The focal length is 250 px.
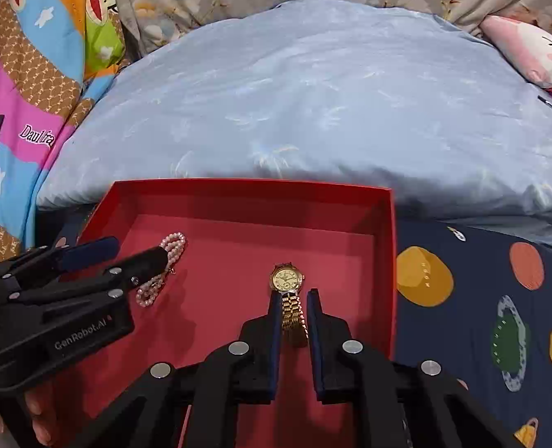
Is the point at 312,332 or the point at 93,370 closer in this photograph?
the point at 312,332

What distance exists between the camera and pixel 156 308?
6.92 inches

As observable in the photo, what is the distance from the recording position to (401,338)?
0.13m

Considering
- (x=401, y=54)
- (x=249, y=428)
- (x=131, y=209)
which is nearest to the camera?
(x=249, y=428)

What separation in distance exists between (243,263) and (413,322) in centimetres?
12.7

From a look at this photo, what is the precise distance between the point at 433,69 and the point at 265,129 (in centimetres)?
32.8

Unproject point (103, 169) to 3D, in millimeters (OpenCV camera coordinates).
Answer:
(-209, -68, 252)

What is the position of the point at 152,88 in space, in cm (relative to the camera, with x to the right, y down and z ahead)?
(-23.5, -25.7, 39.0)

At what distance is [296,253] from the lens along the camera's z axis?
0.18 meters

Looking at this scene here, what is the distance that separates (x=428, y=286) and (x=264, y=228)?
0.13 m

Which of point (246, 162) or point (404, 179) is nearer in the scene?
point (404, 179)

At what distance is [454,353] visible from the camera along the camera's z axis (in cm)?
11.8

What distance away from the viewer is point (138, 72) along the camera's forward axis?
528mm

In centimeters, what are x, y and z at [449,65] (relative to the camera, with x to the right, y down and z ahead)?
(31.5, -30.6, 32.2)

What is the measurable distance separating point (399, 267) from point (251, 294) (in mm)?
106

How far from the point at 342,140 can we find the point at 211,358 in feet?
0.62

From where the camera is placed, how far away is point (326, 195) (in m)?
0.16

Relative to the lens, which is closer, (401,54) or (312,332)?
(312,332)

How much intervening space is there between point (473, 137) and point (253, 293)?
0.827ft

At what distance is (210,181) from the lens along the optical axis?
0.18 metres

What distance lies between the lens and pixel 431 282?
150mm

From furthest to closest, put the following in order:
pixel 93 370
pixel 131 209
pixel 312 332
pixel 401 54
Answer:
1. pixel 401 54
2. pixel 131 209
3. pixel 93 370
4. pixel 312 332

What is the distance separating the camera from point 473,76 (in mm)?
294
